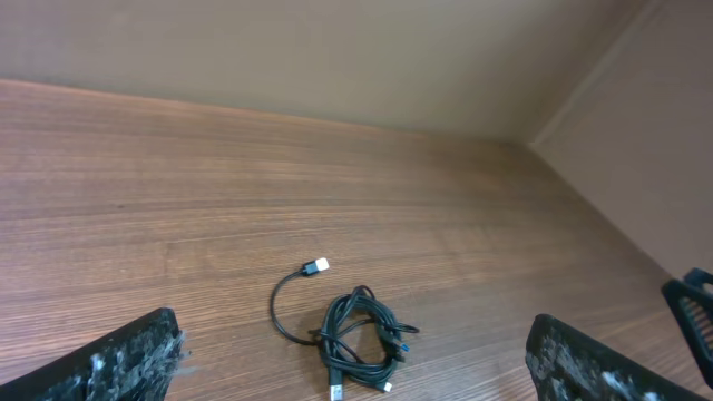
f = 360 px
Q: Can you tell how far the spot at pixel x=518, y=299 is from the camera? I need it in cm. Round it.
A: Its depth is about 52cm.
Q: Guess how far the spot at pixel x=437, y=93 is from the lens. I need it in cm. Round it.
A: The depth is 77cm.
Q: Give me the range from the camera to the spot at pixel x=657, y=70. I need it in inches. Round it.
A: Depth: 31in.
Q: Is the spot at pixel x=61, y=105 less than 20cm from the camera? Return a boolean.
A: False
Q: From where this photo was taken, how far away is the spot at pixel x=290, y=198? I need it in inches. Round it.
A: Approximately 19in.
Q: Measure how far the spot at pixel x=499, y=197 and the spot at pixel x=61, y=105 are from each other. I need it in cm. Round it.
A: Roughly 73cm.
